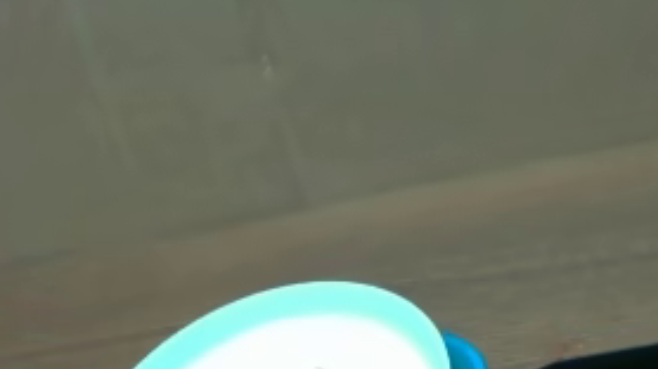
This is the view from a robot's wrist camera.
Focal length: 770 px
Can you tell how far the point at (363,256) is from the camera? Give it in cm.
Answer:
54.9 cm
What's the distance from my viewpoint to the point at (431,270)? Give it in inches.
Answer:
19.8 in
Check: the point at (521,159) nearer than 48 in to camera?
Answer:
yes
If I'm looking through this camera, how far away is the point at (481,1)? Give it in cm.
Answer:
57.3 cm
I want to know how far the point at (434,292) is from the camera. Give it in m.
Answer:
0.481 m
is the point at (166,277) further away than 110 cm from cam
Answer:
no
